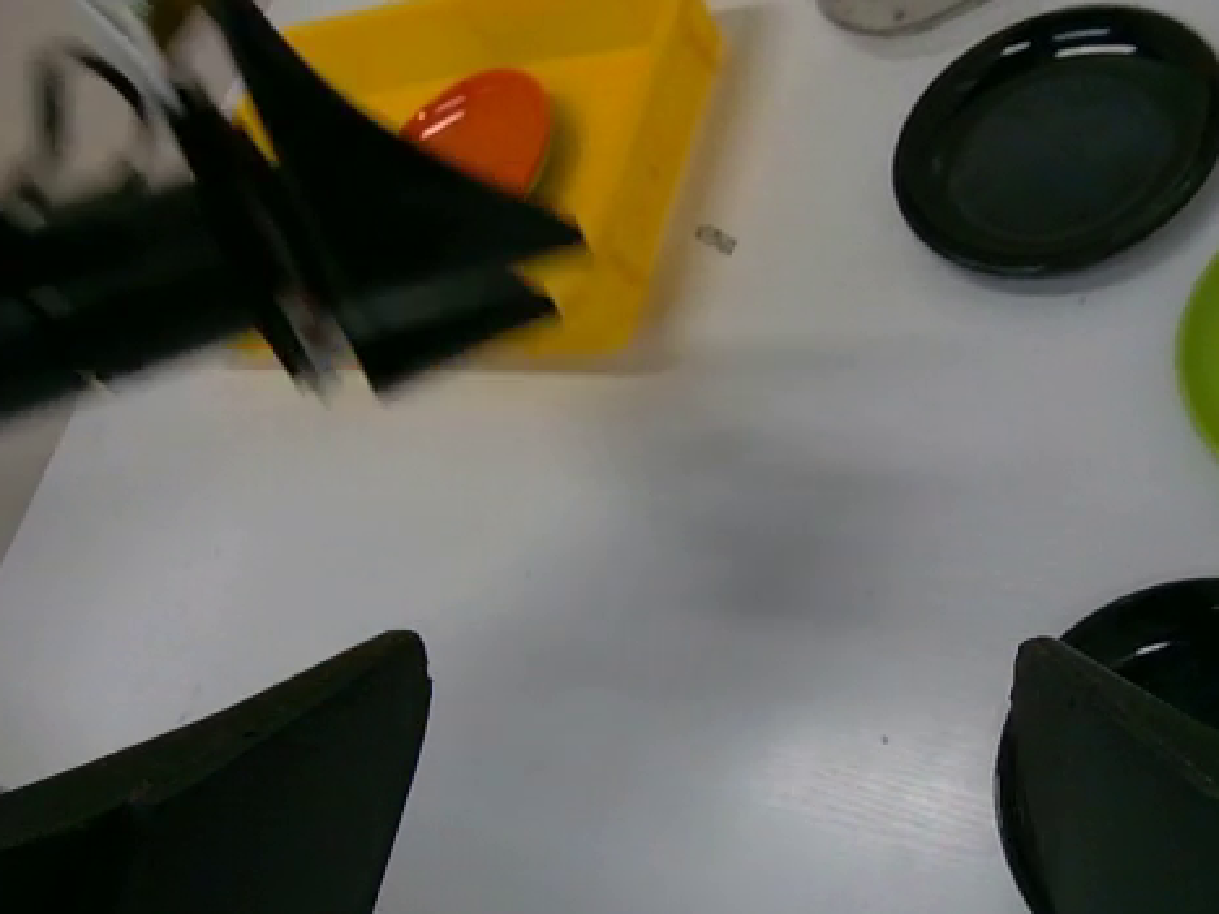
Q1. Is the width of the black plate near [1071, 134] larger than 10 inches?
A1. No

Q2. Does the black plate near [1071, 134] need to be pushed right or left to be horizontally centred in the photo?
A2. left

